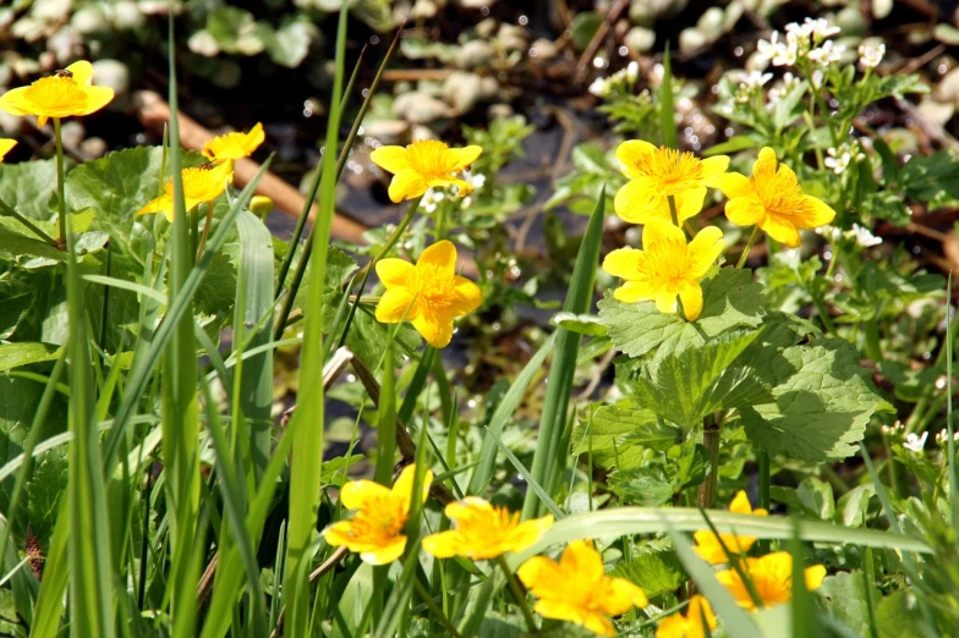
**Question:** how far behind the tall grass blade @ (313, 386), depth-wise, is the yellow flower @ (772, 201)?
**Answer:** 6.4 cm

**Question:** What is the distance between the camera and the green stem @ (376, 260)?
**Answer:** 49.9 cm

**Question:** Camera-to-green leaf @ (678, 333) range?
**Answer:** 48.7 cm

**Question:** Quick one: depth of the point at (837, 436)?
**Answer:** 48.9 cm

**Question:** Find the distance between the point at (677, 443) and the camera.
**Answer:** 49.1 cm

**Question:** Range to the point at (799, 414)?
**Answer:** 49.7 cm

